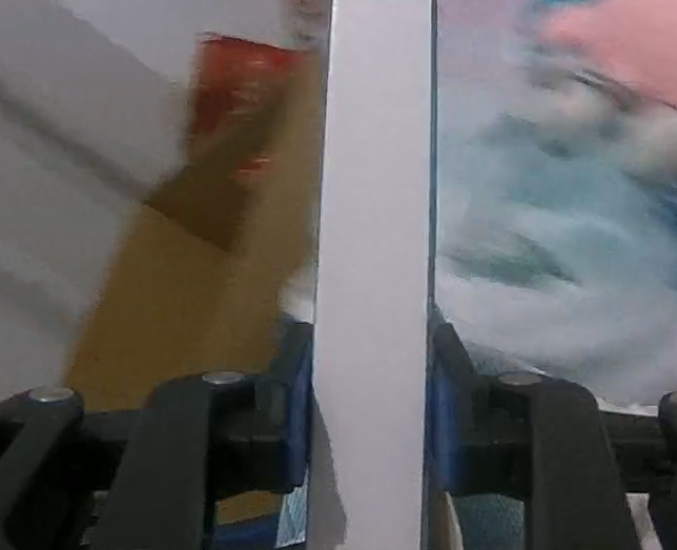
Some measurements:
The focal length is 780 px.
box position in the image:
x=374, y=252
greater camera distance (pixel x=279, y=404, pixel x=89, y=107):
Pixel x=89, y=107.
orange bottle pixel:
Orange bottle not found.
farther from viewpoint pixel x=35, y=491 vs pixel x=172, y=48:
Pixel x=172, y=48.
